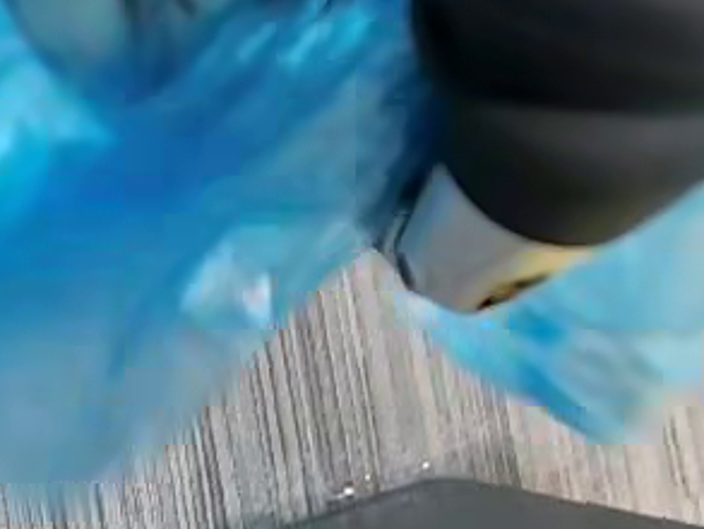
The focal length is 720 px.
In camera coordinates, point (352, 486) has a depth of 0.673 m.
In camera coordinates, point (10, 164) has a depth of 0.089 m.
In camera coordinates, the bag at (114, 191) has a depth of 0.088 m.
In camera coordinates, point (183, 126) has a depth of 0.084 m.
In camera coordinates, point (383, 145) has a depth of 0.091 m.
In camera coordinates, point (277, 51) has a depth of 0.082 m.
